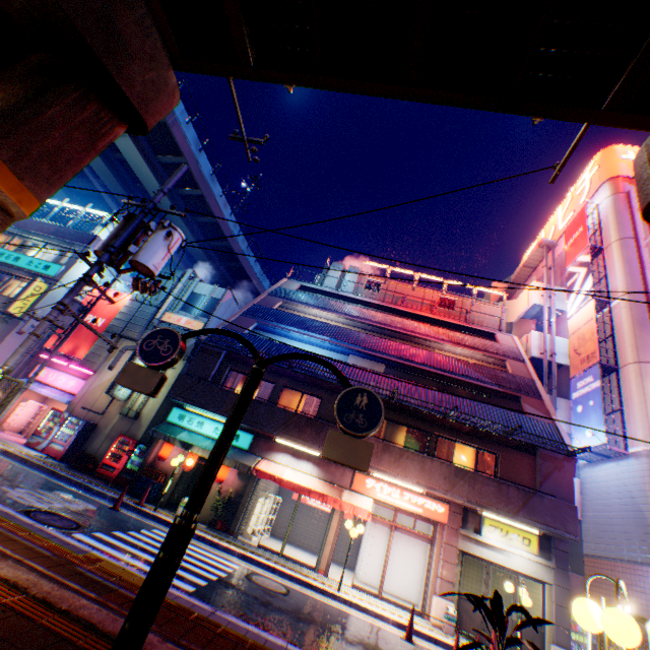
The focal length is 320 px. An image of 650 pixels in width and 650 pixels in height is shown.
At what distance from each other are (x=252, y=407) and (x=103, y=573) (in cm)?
945

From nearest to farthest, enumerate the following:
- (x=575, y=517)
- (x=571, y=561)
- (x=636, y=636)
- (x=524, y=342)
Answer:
(x=636, y=636) → (x=575, y=517) → (x=571, y=561) → (x=524, y=342)

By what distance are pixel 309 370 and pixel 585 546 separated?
16.6 metres

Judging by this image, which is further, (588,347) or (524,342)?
(524,342)

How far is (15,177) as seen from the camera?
220 inches

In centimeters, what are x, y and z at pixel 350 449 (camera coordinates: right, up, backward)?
(27, -130, -341)

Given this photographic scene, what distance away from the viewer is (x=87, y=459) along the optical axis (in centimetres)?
1617

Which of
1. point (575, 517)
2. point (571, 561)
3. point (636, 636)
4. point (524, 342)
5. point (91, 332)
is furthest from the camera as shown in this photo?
point (524, 342)

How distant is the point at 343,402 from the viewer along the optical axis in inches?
144

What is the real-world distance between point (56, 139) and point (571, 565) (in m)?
26.4

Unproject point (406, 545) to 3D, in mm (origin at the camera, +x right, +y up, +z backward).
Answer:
(3940, -10647, -15664)

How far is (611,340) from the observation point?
18.5 meters

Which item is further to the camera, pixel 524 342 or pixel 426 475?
pixel 524 342

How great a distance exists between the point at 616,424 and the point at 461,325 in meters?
10.1

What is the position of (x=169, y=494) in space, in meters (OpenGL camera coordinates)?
(-7.12, -7.72, -14.84)

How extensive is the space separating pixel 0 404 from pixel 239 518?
10717mm

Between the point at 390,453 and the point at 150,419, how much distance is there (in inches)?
509

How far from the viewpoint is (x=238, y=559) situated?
1116 centimetres

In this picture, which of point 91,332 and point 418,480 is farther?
point 91,332

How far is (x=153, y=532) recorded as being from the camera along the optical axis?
10.4 m

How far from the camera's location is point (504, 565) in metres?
12.4

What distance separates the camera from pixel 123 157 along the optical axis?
31.9 meters

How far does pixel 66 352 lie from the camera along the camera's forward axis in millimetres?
19781
